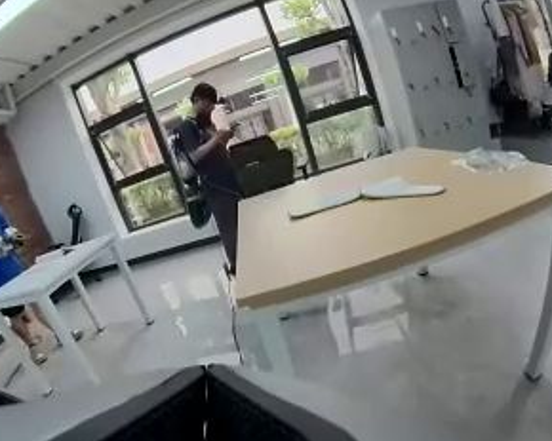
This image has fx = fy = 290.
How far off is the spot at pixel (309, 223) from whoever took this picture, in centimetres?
88.9 cm
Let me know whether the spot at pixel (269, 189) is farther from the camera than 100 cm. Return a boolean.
True
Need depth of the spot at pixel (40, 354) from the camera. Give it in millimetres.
1608 mm
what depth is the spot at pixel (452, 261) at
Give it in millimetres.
1709 mm
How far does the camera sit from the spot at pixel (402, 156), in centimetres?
137.0 cm
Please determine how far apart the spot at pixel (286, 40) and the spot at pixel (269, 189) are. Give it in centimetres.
205.0 cm
